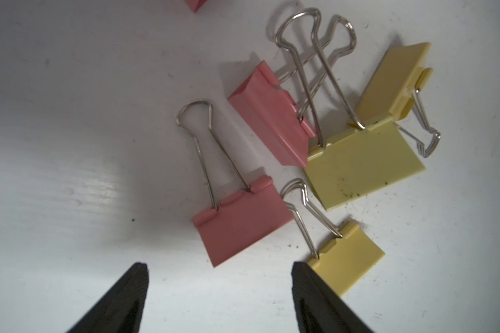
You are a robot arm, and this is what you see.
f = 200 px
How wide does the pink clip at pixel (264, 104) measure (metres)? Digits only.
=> 0.027
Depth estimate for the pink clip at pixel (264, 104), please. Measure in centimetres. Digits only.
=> 9.5
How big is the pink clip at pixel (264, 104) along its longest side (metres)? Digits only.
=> 0.051
